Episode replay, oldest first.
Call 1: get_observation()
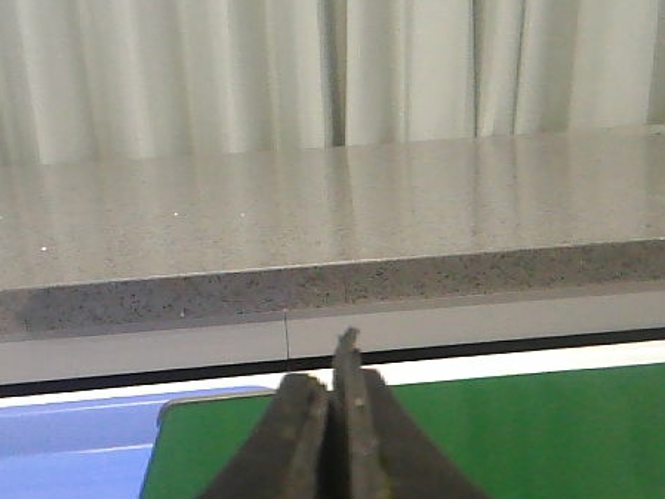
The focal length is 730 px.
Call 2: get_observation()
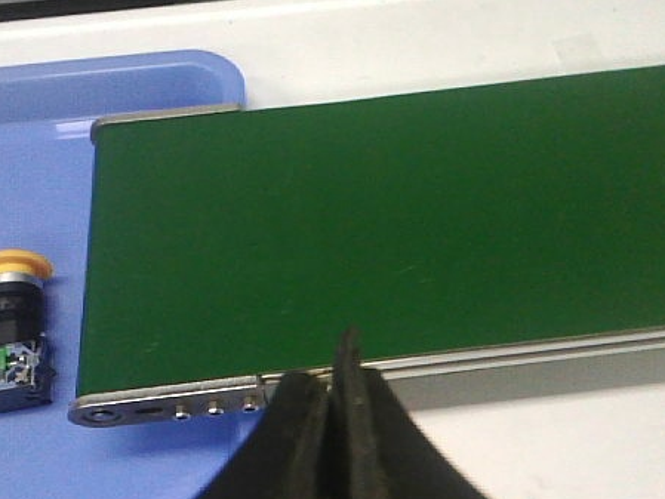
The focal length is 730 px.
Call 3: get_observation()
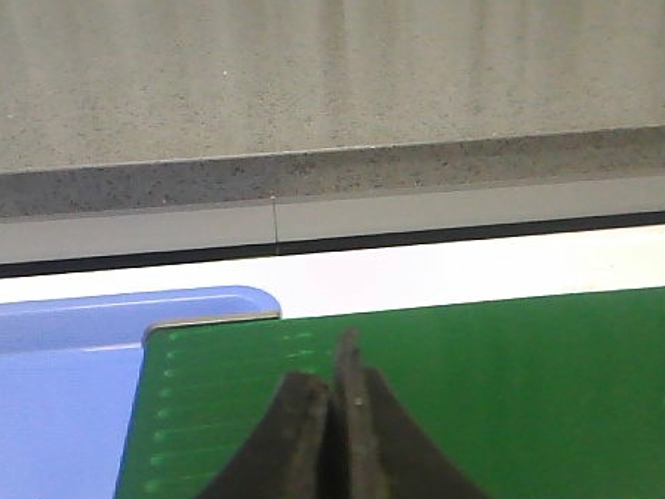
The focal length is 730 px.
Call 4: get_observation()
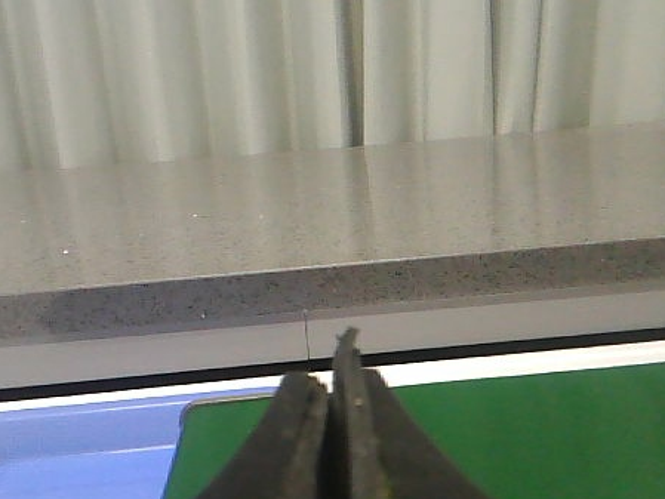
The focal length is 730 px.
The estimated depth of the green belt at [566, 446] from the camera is 37.0 centimetres.
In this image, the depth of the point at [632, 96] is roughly 116.4 centimetres.
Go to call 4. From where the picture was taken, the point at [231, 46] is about 109.0 centimetres away.
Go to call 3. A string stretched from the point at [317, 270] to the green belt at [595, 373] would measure 25.7 centimetres.
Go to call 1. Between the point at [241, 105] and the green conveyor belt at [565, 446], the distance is 84.4 centimetres.
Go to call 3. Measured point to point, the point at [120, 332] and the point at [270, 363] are 15.9 centimetres apart.
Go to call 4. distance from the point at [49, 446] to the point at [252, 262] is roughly 20.9 centimetres
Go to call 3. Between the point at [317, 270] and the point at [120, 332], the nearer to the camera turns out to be the point at [120, 332].
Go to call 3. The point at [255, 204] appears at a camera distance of 57.7 centimetres.
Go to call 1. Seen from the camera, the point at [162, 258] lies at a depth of 62.9 centimetres.
